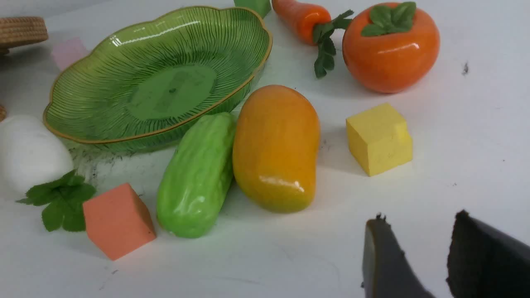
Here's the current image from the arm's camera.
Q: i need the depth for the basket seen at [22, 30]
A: 51.9 cm
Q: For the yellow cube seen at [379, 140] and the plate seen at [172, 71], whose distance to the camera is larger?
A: The plate
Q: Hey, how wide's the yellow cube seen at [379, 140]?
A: 4.6 cm
